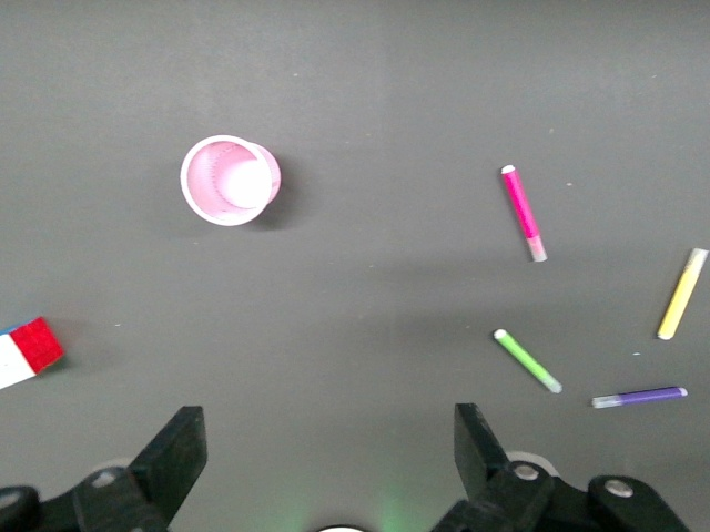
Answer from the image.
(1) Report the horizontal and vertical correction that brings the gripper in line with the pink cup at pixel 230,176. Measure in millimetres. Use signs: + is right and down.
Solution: [-146, -145]
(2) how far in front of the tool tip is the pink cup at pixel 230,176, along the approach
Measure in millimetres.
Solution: 371
